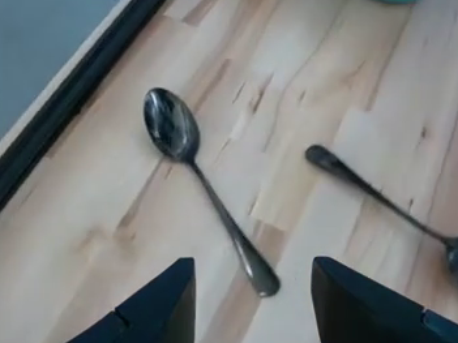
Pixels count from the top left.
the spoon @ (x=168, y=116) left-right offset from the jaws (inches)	2.0 to the left
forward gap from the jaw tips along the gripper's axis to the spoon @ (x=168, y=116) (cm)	27.2
